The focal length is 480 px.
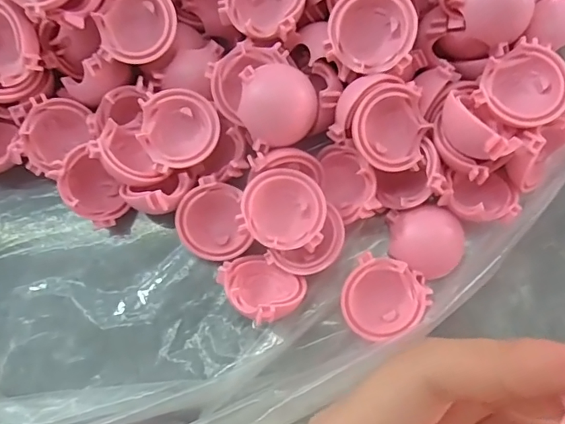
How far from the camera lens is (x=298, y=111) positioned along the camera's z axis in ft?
0.570

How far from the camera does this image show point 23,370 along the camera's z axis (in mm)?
183

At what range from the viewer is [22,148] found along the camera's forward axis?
0.187 meters

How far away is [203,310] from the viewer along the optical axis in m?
0.189

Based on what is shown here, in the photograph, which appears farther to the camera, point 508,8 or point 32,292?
point 32,292

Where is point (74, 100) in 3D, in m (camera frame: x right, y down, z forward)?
(-0.081, -0.044, 0.188)

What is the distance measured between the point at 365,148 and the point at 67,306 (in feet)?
0.425

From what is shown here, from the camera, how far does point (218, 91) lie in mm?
175

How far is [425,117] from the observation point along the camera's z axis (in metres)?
0.178

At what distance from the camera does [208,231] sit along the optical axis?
18.6 cm

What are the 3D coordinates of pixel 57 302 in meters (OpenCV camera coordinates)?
(-0.088, 0.035, 0.190)

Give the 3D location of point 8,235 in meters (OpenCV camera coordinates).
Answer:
(-0.113, 0.010, 0.199)

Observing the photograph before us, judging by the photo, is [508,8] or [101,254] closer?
[508,8]

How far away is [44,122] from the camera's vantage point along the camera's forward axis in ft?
0.631

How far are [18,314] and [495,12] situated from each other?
0.210m

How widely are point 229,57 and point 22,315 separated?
12.8 cm

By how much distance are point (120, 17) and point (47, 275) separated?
0.104 meters

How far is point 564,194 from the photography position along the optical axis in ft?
0.645

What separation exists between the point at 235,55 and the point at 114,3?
0.161ft

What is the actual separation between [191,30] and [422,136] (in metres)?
0.101
